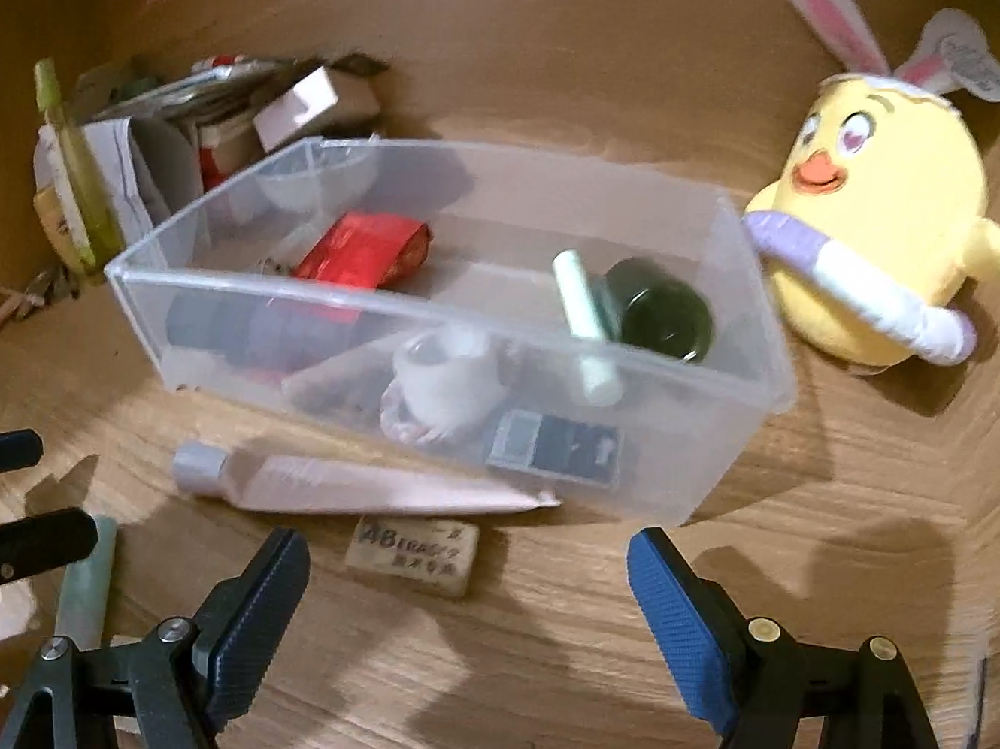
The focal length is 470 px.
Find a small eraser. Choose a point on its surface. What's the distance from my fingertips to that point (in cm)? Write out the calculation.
Where the fingertips would meet: at (470, 540), depth ≈ 12.9 cm
Small eraser: at (414, 554), depth ≈ 14.5 cm
Forward = object depth - fingertip depth = 14.5 - 12.9 = 1.6 cm
Right of the fingertips ≈ -1.8 cm
Down from the fingertips ≈ 0.9 cm
Distance = √(forward² + right² + down²) = √(1.6² + (-1.8)² + 0.9²) = 2.6 cm
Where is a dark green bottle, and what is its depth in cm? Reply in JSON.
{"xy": [662, 309], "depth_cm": 16.7}
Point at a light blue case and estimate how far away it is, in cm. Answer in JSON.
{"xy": [87, 584], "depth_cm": 12.5}
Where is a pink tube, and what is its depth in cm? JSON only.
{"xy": [354, 482], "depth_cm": 16.0}
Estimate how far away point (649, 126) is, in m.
0.28
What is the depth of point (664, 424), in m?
0.12
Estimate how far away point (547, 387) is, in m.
0.13
